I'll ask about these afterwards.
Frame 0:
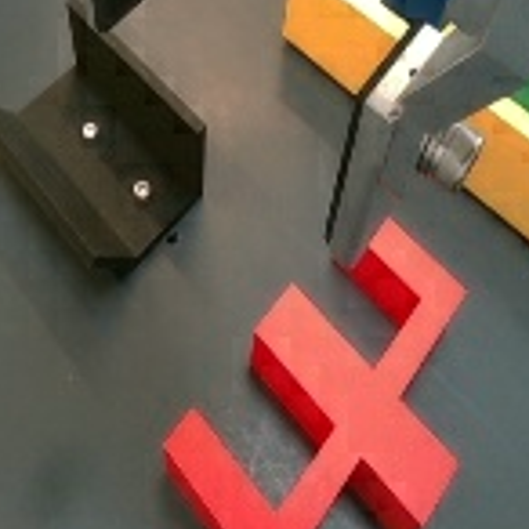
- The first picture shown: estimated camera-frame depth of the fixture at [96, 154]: 35 cm.
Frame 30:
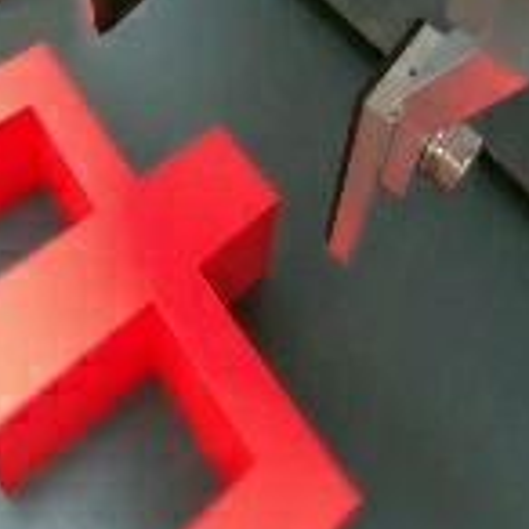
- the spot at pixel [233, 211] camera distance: 17 cm.
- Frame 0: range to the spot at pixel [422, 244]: 36 cm.
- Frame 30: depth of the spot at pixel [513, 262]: 22 cm.
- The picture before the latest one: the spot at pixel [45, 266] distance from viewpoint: 32 cm.
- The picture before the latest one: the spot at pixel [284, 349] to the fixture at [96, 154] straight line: 16 cm.
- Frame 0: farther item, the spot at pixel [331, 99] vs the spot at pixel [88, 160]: The spot at pixel [331, 99].
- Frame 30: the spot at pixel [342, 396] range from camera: 18 cm.
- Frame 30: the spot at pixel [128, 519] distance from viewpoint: 16 cm.
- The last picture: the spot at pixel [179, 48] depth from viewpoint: 25 cm.
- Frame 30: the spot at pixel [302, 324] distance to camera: 19 cm.
